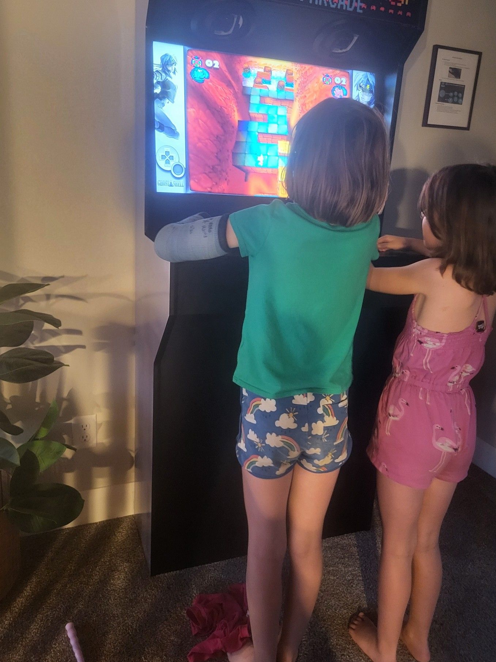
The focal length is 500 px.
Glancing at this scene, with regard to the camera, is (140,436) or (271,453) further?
(140,436)

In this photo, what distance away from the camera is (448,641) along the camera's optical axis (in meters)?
1.53

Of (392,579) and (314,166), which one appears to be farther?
(392,579)

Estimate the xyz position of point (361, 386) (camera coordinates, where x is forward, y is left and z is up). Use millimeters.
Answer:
(1714, -388, -190)

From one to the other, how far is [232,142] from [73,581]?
4.80 ft

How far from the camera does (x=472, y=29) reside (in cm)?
196

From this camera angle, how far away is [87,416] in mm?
1820

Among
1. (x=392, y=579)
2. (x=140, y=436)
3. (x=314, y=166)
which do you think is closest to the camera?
(x=314, y=166)

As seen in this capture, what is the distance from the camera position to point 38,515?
1389 mm

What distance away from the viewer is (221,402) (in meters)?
1.54

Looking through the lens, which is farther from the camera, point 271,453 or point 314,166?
point 271,453

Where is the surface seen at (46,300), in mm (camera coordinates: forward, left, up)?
(1671, 667, 101)

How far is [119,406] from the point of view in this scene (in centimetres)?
186

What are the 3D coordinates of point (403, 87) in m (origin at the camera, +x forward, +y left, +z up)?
(1.93, -0.60, 0.94)

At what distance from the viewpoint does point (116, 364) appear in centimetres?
182

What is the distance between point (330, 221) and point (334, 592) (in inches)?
50.9

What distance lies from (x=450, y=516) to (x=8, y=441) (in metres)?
1.73

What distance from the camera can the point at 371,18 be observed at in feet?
4.58

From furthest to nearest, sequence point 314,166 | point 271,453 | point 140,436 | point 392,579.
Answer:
point 140,436, point 392,579, point 271,453, point 314,166

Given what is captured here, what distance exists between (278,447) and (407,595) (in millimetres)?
630

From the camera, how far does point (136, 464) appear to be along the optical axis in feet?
6.25

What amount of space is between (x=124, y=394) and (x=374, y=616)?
1.11m

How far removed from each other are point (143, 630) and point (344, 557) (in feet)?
2.44
